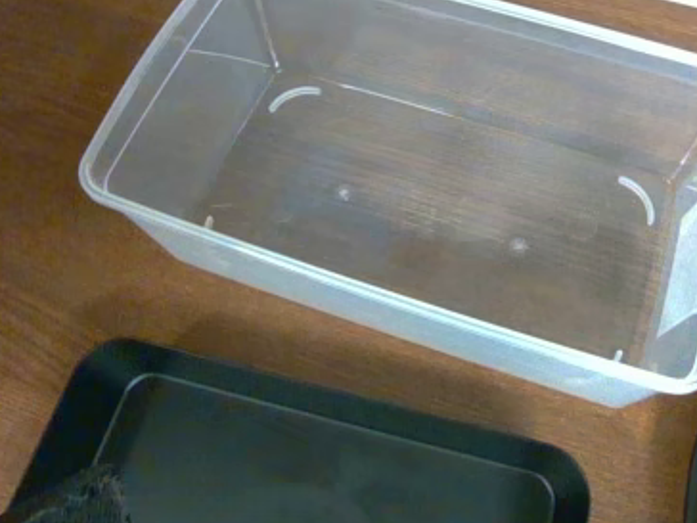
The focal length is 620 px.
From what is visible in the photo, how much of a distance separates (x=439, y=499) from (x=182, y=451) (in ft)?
0.470

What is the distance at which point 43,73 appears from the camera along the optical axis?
48.8 centimetres

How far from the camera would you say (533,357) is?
278mm

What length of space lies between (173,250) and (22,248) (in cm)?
11.7

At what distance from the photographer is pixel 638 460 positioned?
0.321m

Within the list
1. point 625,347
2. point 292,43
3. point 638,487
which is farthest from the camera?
point 292,43

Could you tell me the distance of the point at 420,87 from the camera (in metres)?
0.428

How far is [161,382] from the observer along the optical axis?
372mm

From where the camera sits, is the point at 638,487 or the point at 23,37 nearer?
the point at 638,487

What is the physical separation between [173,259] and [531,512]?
0.261 meters

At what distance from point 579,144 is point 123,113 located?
0.277m

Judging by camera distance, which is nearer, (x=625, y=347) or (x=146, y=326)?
(x=625, y=347)

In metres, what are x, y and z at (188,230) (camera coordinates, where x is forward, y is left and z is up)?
(0.306, 0.074, 0.014)

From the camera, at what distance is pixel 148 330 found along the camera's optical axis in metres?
0.390

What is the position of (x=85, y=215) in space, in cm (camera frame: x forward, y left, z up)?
(43.0, 16.9, 3.0)

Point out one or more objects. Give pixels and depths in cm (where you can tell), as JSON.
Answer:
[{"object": "clear tub", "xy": [395, 295]}, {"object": "shallow black tray", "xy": [318, 489], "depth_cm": 33.6}]

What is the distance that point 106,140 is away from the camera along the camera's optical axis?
1.086ft

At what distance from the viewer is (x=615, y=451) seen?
12.81 inches
